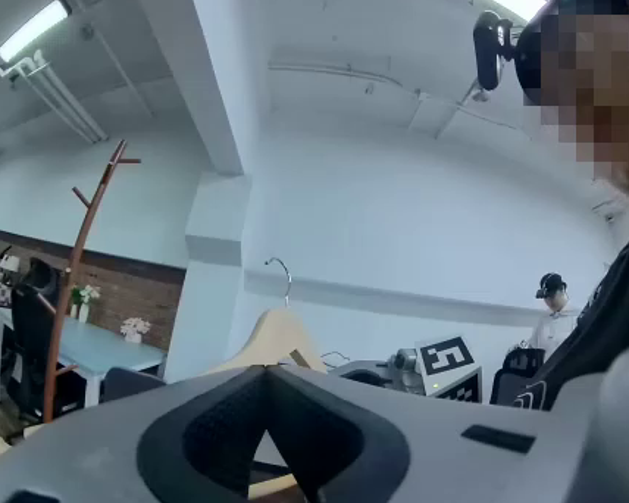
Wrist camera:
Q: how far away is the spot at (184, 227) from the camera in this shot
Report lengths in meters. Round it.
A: Roughly 1.58 m.
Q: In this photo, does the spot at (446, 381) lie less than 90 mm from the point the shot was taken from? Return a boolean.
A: False
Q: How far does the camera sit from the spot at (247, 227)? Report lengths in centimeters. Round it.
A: Roughly 146 cm.
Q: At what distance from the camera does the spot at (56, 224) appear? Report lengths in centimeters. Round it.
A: Roughly 139 cm.
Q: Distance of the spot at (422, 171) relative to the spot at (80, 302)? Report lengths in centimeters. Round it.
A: Roughly 333 cm.
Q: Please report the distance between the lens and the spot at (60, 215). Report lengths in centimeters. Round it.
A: Roughly 142 cm.
